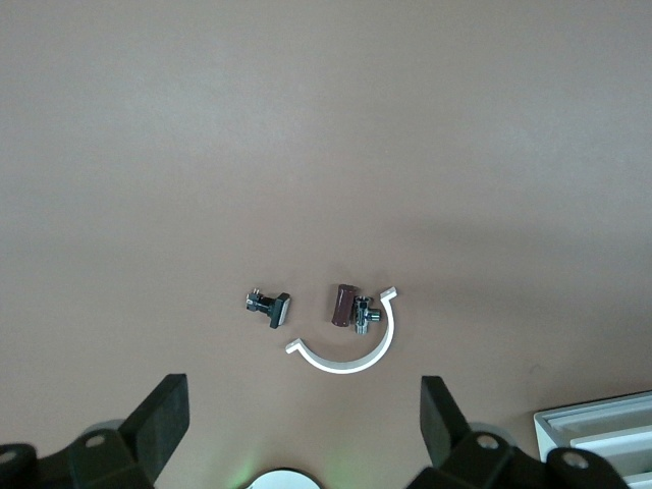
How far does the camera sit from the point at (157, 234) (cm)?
Estimated at 61.9 centimetres.
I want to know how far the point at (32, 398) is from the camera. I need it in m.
The depth is 0.689 metres.
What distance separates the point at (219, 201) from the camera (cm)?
Looks like 60.4 centimetres.
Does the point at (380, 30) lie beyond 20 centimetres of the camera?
Yes.
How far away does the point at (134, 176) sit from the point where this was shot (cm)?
It's roughly 60.1 centimetres from the lens.
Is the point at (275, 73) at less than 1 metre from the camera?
Yes.
